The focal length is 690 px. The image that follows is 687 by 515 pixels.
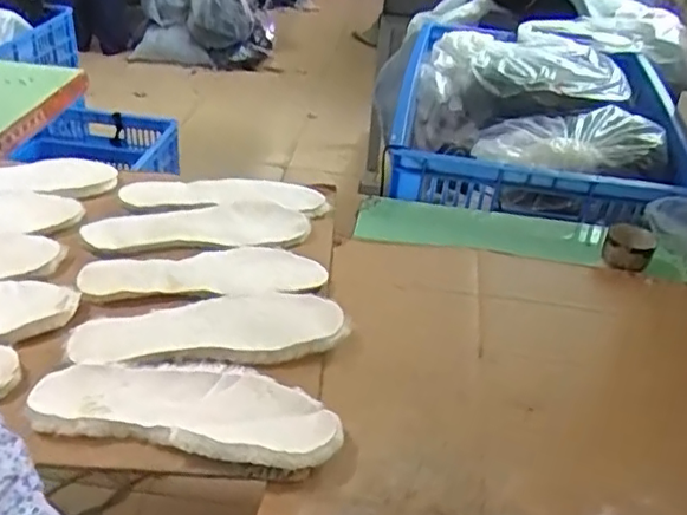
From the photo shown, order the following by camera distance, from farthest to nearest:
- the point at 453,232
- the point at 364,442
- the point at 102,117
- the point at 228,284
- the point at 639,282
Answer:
the point at 102,117
the point at 453,232
the point at 639,282
the point at 228,284
the point at 364,442

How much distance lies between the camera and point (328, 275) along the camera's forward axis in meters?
0.842

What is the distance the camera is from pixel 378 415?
26.59 inches

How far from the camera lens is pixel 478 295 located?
0.834m

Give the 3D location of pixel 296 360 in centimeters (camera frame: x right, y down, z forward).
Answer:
(-4.9, 10.6, 71.4)

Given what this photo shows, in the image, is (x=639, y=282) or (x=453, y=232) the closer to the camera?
(x=639, y=282)

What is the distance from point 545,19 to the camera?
4.856 ft

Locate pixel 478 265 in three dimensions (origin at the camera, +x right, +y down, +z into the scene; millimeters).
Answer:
(170, 10, 875)

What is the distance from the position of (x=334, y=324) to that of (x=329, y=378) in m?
0.061

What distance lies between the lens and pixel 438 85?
1369mm

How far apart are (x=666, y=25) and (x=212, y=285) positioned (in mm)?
1295

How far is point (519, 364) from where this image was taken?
0.771 m

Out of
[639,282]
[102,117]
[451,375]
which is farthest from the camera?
[102,117]

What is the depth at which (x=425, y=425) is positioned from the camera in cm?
66.4

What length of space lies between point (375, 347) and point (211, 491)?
79.7 cm

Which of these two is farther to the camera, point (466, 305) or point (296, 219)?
point (296, 219)

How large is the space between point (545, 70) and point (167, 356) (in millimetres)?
933

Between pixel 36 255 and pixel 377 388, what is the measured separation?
0.437m

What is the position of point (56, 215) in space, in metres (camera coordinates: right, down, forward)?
(-0.373, -0.054, 0.902)

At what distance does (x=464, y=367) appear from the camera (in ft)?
2.411

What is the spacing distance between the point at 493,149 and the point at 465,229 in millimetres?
148

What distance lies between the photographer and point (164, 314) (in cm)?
74.2
